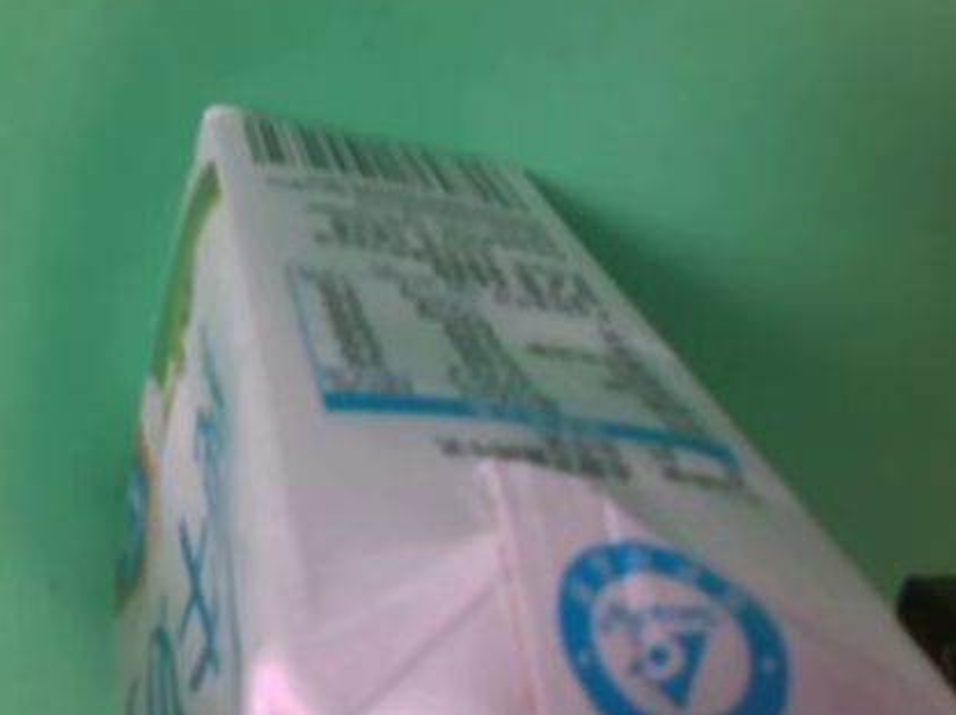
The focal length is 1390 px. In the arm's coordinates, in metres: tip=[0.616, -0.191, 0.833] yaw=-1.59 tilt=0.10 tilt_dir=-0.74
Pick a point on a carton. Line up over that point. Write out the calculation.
Carton: pixel (473, 532)
Going straight down, the gripper lands at: (262, 374)
Gap right in the image ≈ 0.004 m
Gap up in the image ≈ 0.026 m (measured parallel to the ground, though from here the point appears below the landing spot)
Image right, in the arm's axes = (cos(yaw), sin(yaw)) = (cos(-1.59), sin(-1.59)) = (-0.019, -1.000)
Image up, in the arm's axes = (-sin(yaw), cos(yaw)) = (1.000, -0.019)
Move = gap right × image right + gap up × image up = 0.004 × (-0.019, -1.000) + 0.026 × (1.000, -0.019) = (0.026, -0.004) m
New position = tip + move = (0.616, -0.191) + (0.026, -0.004) = (0.642, -0.195) m
Distance to move = √(0.026² + (-0.004)²) = 0.026 m
Lined up before the move (within 0.02 m)? 0.026 ≥ 0.02, so no
